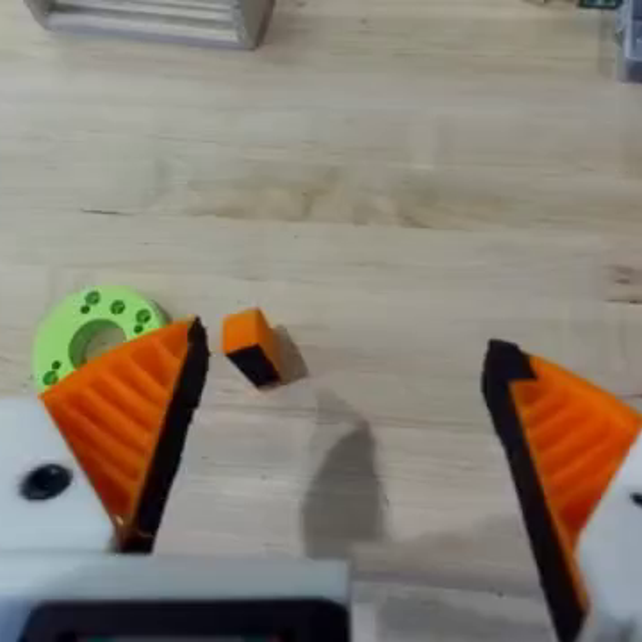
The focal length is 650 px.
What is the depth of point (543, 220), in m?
0.44
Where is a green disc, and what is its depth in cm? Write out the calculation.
Position in the image: (106, 314)
Opposite edges: (32, 356), (144, 296)
Size in the image = √((144 - 32)² + (356 - 296)²) = 127 px
Actual size ≈ 8.0 cm
Distance from the camera = focal length · actual size / size in the image = 650 · 8.0 / 127 = 40.9 cm
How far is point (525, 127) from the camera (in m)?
0.47
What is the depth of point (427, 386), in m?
0.41
